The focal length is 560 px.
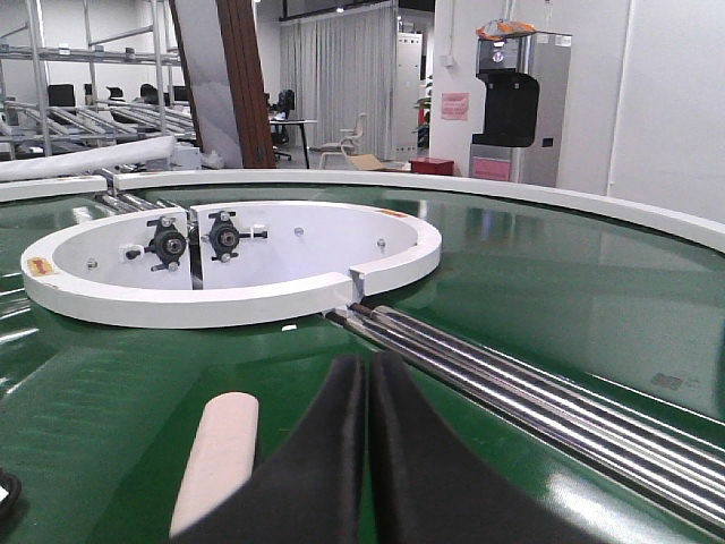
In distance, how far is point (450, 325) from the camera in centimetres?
67.1

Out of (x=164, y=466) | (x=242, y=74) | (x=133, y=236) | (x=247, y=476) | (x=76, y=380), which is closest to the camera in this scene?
(x=247, y=476)

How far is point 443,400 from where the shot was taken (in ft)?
1.631

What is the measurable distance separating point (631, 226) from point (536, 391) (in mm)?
798

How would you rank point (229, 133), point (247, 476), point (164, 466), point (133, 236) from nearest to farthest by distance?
point (247, 476), point (164, 466), point (133, 236), point (229, 133)

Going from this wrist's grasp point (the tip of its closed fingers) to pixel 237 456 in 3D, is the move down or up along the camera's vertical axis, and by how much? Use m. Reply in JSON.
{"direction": "down", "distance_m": 0.089}

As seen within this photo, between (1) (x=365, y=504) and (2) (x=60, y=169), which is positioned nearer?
(1) (x=365, y=504)

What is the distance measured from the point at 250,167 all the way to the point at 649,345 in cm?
174.7

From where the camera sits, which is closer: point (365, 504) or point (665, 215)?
point (365, 504)

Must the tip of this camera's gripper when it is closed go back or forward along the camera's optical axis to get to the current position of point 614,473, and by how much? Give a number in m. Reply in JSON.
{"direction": "forward", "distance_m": 0.284}

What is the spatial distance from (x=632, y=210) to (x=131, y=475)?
112.9 centimetres

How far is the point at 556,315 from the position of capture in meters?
0.699

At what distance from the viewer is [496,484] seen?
0.071 m

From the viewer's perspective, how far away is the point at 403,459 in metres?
0.077

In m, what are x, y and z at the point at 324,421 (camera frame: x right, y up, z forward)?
(-0.006, -0.026, 0.088)

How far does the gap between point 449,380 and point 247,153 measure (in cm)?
173.9

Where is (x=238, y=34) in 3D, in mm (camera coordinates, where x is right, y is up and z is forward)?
(-438, 772, 1990)

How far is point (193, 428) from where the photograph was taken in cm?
45.4

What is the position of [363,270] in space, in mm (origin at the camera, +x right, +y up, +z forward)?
(1, -23, 728)

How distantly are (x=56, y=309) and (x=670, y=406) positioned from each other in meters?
0.658

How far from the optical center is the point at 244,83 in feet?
6.700

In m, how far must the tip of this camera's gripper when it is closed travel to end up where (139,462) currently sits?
0.356

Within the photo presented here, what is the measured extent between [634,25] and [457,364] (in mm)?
3352

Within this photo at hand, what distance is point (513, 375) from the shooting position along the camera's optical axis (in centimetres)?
54.3

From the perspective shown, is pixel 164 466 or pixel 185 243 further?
pixel 185 243

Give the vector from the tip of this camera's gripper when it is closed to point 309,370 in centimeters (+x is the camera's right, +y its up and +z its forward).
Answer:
(-5.2, -8.5, 43.0)

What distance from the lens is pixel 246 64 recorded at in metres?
2.029
